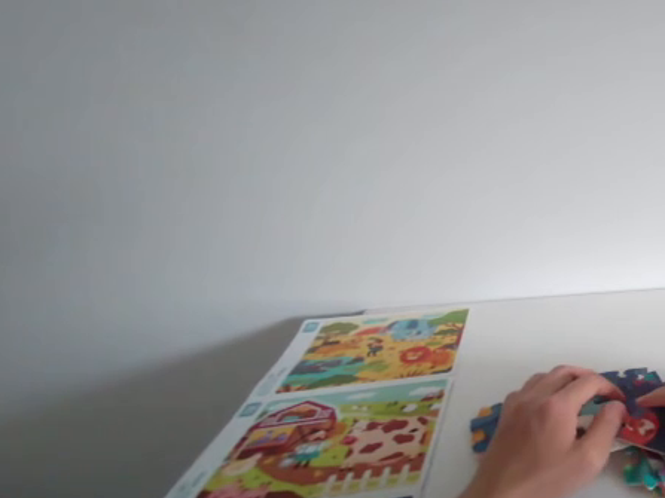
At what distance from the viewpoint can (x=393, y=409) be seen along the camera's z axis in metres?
0.46

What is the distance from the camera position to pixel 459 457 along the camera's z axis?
378 mm

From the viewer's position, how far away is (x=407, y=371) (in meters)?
0.49

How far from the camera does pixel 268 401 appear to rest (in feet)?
1.75

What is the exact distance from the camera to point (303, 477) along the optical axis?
0.43m

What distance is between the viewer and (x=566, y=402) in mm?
302

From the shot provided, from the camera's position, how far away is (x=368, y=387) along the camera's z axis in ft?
1.63

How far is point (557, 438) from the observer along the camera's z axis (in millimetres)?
288

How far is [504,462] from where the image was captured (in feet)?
0.98
